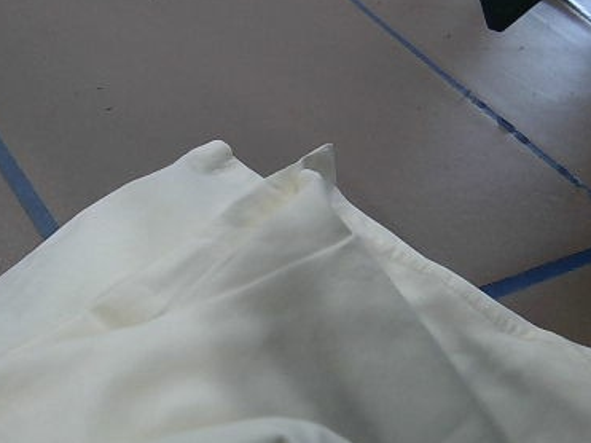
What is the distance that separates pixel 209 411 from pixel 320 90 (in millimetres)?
312

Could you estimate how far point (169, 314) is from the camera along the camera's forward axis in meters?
0.295

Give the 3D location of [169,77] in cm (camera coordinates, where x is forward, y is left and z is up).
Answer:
(46.2, 7.9, 9.0)

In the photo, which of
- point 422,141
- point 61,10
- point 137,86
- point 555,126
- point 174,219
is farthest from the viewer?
point 555,126

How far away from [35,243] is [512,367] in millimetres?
211

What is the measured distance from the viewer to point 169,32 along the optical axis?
50.9cm

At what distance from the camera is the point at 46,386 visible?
0.243m

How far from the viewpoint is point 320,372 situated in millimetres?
296

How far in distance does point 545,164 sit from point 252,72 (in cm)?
23.0

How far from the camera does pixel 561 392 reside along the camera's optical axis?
31.8cm

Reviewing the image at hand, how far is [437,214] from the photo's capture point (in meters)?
0.452

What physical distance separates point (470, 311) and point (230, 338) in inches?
4.67

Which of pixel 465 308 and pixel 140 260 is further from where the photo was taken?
pixel 465 308

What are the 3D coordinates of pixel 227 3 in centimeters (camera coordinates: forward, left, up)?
(58.4, 5.4, 17.0)

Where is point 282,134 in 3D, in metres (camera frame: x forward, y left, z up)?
(0.457, 0.008, 0.053)

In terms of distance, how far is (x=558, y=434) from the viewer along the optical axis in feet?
1.002

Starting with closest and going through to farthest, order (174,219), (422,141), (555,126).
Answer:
(174,219)
(422,141)
(555,126)

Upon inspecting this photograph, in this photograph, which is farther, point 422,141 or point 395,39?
point 395,39

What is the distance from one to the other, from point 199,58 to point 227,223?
178mm

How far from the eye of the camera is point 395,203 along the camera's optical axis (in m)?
0.445

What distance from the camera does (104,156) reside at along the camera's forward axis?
1.223 ft

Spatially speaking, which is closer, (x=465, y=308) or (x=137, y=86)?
(x=465, y=308)

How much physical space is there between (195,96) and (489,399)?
9.90 inches
